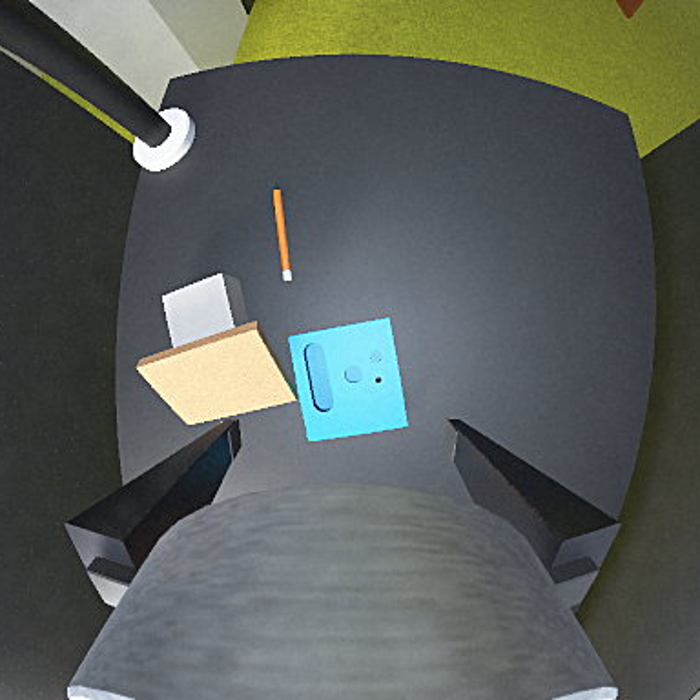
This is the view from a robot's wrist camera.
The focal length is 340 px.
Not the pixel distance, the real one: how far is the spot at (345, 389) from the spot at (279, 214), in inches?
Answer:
7.6 inches.
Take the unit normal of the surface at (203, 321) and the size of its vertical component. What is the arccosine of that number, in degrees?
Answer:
0 degrees.
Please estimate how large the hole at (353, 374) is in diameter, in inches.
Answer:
0.7 inches.
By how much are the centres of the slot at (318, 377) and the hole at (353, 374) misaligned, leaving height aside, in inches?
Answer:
1.3 inches.
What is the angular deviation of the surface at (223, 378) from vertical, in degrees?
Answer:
49 degrees.
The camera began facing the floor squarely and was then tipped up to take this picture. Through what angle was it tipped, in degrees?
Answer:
5 degrees.
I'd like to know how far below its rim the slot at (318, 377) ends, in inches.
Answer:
0.5 inches.
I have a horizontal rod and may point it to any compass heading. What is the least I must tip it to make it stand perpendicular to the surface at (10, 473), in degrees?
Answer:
0 degrees.
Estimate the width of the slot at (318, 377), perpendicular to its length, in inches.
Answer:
0.8 inches.
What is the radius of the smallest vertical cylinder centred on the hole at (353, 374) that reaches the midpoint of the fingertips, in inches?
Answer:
0.4 inches.
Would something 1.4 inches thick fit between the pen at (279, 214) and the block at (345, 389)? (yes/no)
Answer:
Yes.
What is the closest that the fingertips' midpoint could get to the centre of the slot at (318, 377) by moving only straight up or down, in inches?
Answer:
1.5 inches.
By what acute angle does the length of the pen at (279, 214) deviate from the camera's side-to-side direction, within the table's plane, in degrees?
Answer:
82 degrees.
